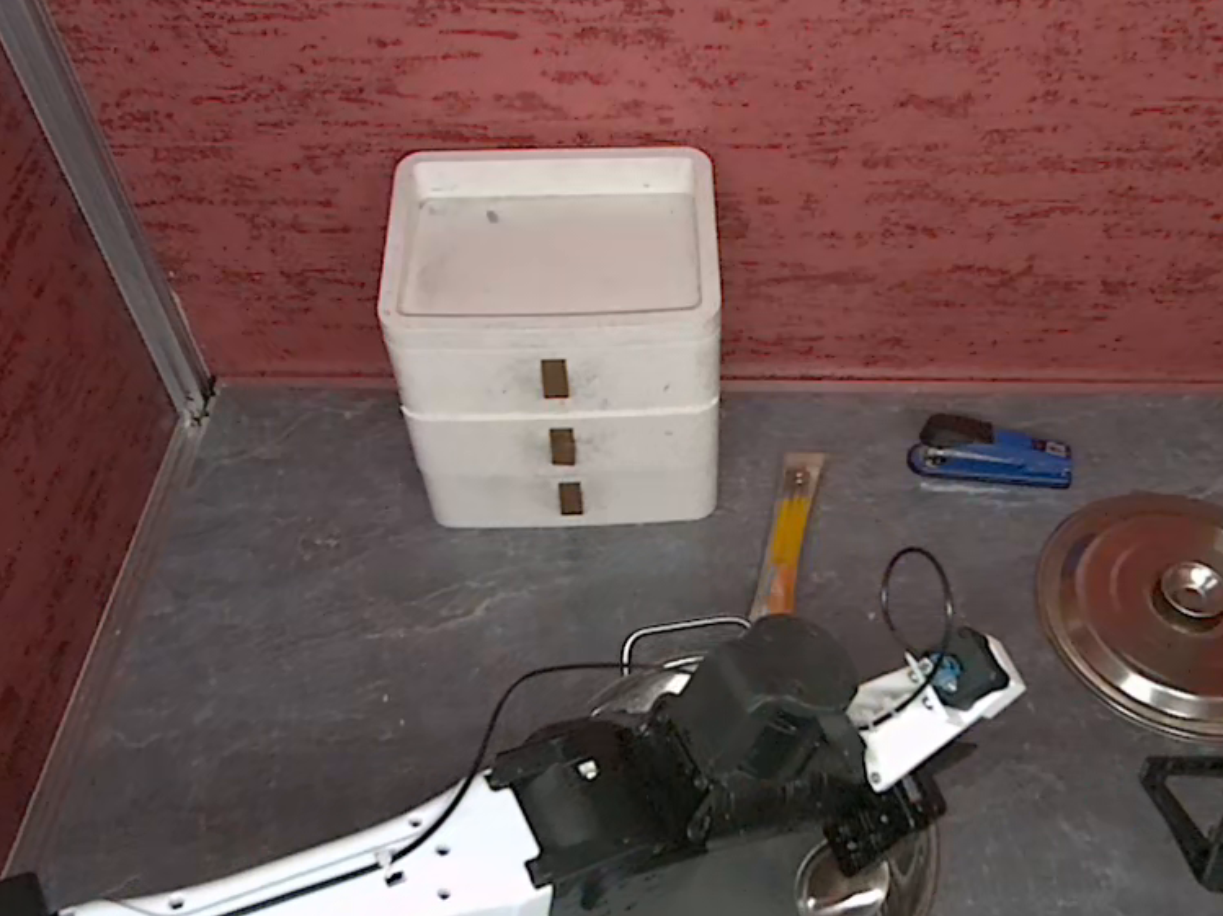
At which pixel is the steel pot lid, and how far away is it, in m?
(1191, 618), 1.038 m
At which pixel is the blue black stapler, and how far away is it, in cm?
(972, 451), 114.9 cm
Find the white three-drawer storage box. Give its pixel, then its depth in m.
(551, 320), 0.931 m
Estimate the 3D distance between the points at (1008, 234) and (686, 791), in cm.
76.2
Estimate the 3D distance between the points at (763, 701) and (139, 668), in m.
0.737
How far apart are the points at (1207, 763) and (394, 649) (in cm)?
69.3
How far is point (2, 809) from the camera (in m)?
0.952
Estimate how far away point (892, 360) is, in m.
1.249
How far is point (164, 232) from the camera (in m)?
1.128
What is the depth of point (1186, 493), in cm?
115.4
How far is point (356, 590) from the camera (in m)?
1.073
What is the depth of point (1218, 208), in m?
1.101
